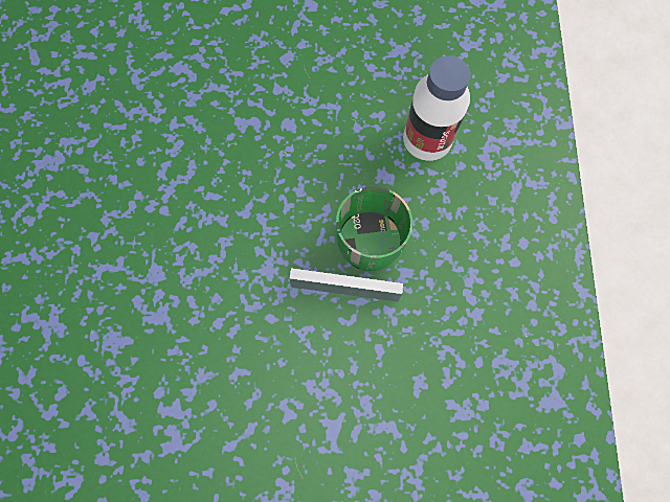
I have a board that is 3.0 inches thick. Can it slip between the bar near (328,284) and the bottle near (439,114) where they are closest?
Yes.
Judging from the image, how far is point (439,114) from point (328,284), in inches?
6.1 inches.
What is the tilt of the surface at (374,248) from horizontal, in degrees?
0 deg.
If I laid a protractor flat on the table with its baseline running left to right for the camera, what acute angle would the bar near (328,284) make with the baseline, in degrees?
8 deg.
